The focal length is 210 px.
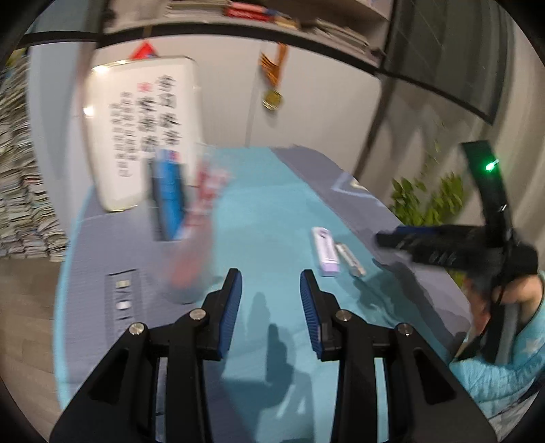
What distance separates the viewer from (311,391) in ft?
0.46

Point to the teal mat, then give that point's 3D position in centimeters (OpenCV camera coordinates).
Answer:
(259, 204), at (-2.3, -2.8, 33.2)

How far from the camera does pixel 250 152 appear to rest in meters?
0.48

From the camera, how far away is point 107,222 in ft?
0.78

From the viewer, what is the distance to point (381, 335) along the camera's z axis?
0.07 metres

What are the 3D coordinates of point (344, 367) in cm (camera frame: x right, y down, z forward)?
(2.2, 4.6, 5.1)

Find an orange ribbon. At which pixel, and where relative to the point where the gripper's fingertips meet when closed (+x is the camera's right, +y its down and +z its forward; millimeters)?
(273, 72), offset (-1, -494, 389)

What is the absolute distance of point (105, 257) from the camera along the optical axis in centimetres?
19.6

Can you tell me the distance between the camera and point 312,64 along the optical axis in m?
0.54

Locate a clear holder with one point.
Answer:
[186, 222]

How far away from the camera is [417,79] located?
543mm

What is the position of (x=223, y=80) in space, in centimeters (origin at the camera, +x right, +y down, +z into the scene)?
(-14.6, -41.7, 50.0)

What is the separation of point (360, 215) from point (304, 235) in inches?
5.57

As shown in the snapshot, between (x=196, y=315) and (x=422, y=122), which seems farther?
(x=422, y=122)

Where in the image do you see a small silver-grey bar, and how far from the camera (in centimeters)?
(351,260), 26.3 centimeters

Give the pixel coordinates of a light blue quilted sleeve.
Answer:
[504,375]

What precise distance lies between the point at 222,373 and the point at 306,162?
470mm

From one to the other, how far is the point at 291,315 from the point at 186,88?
1.209 feet

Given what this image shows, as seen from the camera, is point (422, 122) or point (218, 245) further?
point (422, 122)

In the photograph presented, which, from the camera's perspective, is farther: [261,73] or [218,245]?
[261,73]

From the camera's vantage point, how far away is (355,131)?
2.599ft

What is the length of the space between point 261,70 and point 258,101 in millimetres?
107
